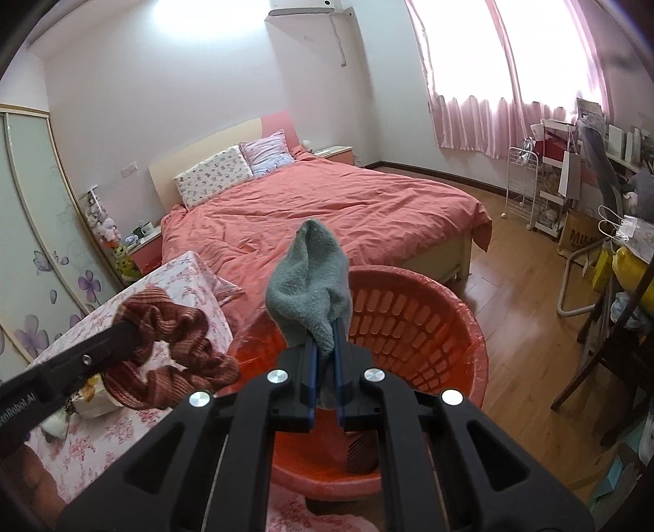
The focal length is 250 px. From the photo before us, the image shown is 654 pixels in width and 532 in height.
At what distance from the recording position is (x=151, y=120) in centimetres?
166.5

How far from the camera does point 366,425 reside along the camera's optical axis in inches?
2.63

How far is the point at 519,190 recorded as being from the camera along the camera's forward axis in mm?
1627

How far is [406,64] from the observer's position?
192.8 centimetres

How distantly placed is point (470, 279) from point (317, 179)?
3.752 feet

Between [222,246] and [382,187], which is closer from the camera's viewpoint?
[222,246]

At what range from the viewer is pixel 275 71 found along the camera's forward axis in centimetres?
204.1

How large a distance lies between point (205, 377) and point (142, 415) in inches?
6.82

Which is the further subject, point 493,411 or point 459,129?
point 459,129

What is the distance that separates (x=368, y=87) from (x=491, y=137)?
1753 mm

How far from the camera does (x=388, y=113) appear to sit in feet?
8.43

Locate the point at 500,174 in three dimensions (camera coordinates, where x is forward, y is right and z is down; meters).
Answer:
(1.791, 1.612, -0.849)

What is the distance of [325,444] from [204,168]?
7.534 ft

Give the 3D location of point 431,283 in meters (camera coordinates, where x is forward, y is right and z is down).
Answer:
(0.281, 0.126, 0.019)

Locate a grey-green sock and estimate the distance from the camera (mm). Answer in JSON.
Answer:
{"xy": [308, 282], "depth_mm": 131}

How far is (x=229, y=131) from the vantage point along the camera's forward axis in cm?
207.1

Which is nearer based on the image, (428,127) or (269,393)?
(269,393)

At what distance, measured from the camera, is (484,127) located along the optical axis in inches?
64.40
